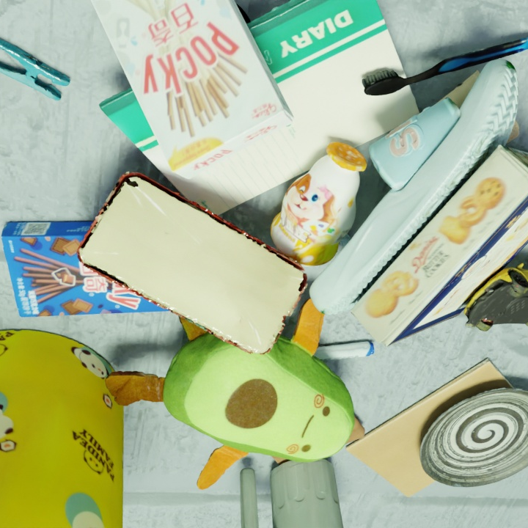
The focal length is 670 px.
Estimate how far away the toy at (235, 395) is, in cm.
65.0
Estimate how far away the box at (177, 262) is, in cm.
54.1
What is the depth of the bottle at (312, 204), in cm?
57.4
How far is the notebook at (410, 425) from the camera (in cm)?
84.1
